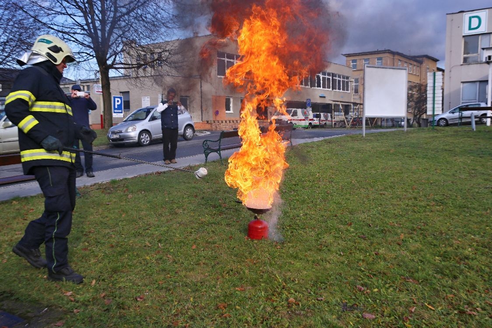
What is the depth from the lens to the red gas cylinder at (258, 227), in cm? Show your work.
Opposite edges: (247, 229), (268, 229)
Actual size across the line of sight ~ 28.4 cm
Size in pixels = 268 - 247 = 21 px
Focal length ~ 350 px
Distance from the camera = focal length * actual size / size in pixels = 350 * 28.4 / 21 = 473.3 cm
